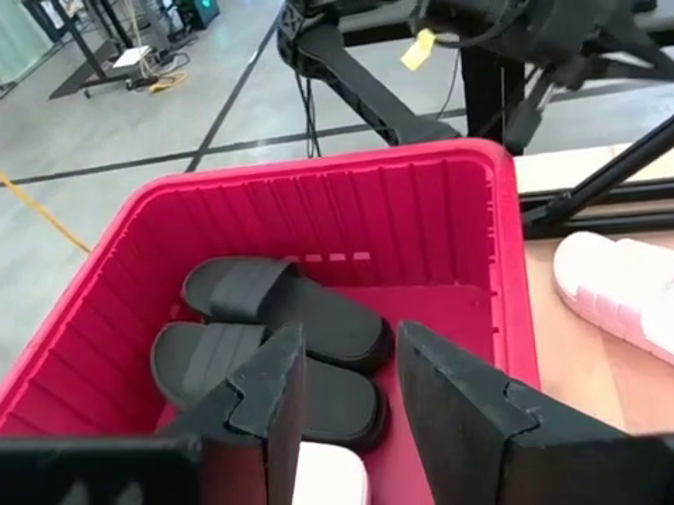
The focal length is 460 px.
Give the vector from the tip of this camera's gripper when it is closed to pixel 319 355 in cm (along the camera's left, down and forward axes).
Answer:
(2.4, 9.9, 41.6)

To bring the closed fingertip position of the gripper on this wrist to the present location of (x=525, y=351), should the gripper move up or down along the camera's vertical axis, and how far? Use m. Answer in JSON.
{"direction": "down", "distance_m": 0.048}

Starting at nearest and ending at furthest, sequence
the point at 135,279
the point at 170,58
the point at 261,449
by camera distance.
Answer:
the point at 261,449 < the point at 135,279 < the point at 170,58

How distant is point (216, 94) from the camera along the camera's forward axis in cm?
323.1

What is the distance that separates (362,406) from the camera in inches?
18.72

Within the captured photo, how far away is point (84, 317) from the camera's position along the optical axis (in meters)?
0.47

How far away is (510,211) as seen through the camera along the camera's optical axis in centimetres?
41.4

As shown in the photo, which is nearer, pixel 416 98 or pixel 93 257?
pixel 93 257

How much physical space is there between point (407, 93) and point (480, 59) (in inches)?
71.82

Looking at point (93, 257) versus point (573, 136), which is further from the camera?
point (573, 136)

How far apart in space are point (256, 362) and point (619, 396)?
1.663 ft

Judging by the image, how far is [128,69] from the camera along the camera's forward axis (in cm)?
372.5

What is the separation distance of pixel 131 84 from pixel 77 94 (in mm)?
648

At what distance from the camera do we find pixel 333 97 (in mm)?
2789

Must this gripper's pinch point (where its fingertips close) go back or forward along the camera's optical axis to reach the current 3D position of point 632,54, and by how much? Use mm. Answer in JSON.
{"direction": "forward", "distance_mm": 258}

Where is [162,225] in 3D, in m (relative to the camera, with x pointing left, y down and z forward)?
(0.228, -0.036, 0.577)

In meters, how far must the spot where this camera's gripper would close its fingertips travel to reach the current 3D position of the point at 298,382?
0.02

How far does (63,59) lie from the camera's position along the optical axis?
479.7cm

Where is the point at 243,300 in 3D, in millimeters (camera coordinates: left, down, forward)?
(110, 57, 526)

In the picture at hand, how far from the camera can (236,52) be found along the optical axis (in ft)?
12.05

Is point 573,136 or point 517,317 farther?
point 573,136

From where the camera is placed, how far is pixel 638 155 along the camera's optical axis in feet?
1.75

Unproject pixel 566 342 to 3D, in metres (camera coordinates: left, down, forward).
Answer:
(-0.256, 0.102, 0.525)

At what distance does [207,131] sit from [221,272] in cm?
253.4

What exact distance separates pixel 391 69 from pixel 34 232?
2.37m

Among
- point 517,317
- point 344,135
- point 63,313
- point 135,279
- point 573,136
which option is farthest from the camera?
point 344,135

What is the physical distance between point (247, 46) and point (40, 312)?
8.640 ft
